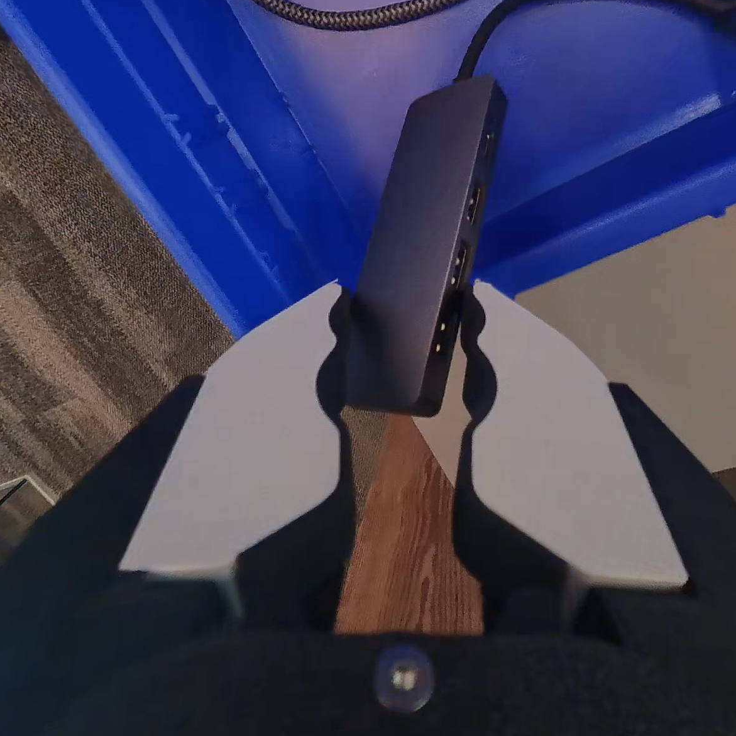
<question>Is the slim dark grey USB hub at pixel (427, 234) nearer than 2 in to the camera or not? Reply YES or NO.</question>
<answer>NO</answer>
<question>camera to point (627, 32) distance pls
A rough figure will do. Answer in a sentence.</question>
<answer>The camera sees point (627, 32) at a depth of 7 in.</answer>
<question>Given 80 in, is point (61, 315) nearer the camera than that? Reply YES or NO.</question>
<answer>YES</answer>
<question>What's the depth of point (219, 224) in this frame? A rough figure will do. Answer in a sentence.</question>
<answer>The range from the camera to point (219, 224) is 6 in.</answer>
